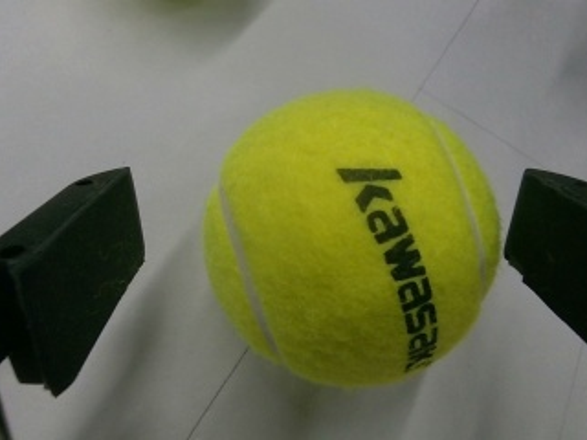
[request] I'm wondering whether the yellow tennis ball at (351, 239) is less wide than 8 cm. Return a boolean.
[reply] true
